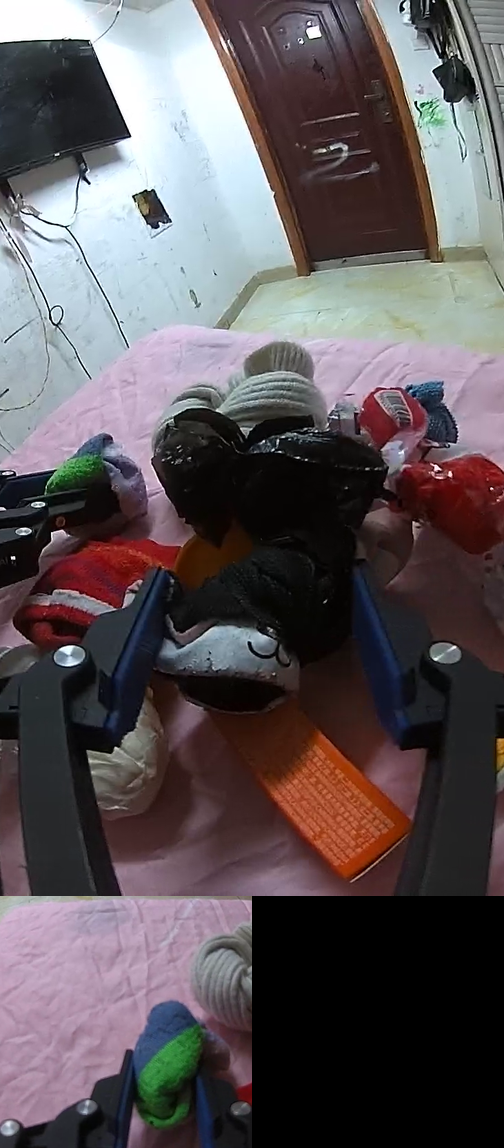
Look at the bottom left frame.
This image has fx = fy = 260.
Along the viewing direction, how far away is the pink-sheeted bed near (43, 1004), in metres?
Around 0.170 m.
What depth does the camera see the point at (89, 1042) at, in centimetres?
The point at (89, 1042) sits about 15.1 cm away.
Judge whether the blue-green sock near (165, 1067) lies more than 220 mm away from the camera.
No.
